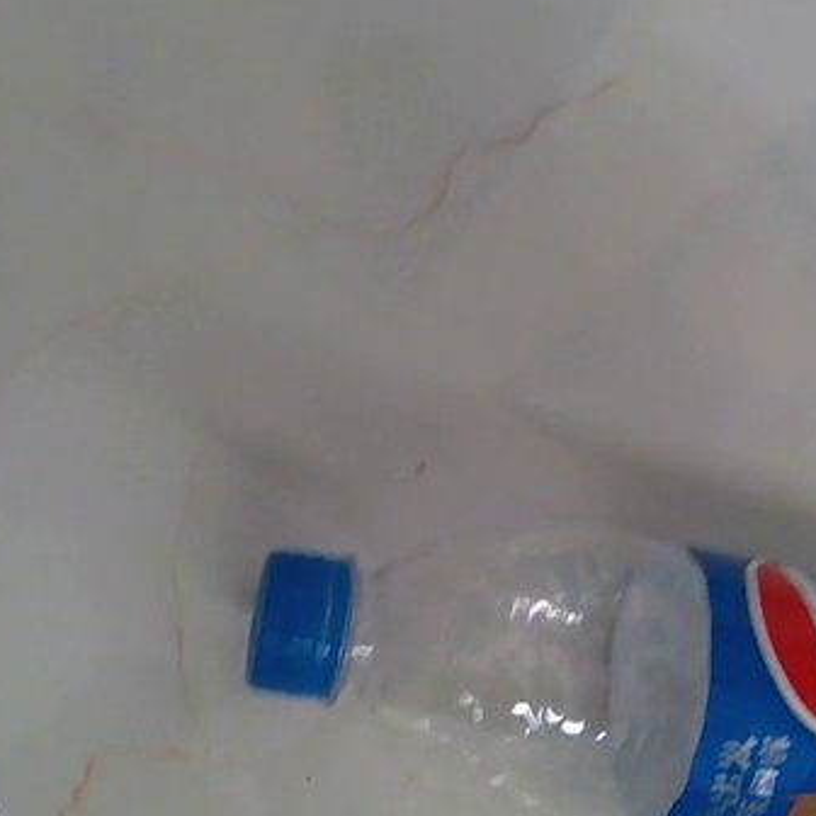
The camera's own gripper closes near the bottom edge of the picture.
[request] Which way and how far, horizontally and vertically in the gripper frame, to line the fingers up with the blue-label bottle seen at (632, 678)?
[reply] 4.4 centimetres right and 7.6 centimetres down
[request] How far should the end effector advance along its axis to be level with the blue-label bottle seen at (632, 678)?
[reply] 11.1 centimetres
